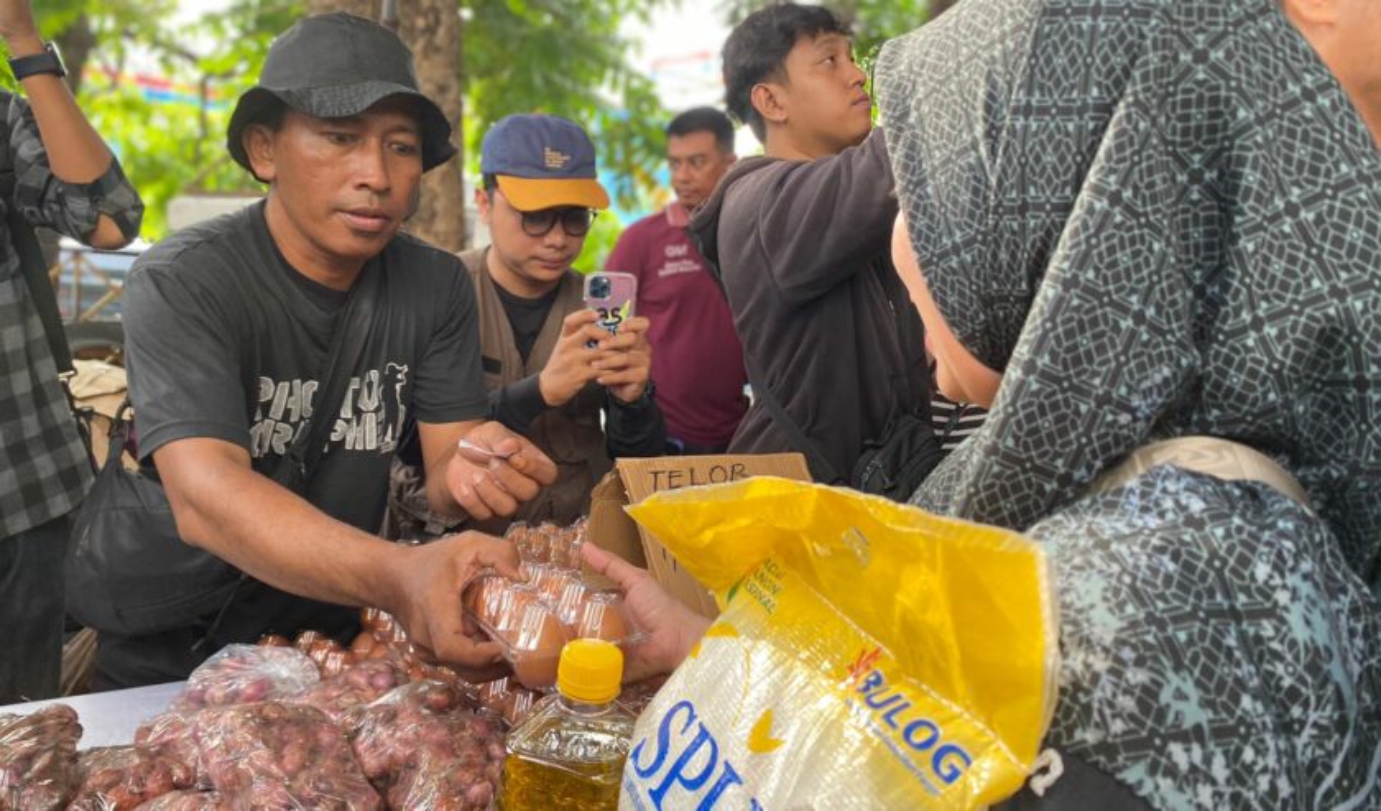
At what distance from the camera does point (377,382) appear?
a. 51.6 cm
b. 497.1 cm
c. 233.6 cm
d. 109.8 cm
c
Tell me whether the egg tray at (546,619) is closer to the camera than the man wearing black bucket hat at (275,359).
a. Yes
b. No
a
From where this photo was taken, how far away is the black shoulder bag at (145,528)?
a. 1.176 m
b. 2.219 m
b
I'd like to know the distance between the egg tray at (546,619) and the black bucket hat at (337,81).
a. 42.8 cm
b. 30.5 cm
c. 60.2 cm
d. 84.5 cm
d
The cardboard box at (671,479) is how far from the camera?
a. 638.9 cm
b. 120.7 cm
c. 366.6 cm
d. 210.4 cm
d
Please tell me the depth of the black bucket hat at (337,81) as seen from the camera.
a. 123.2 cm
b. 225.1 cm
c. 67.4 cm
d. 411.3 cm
b
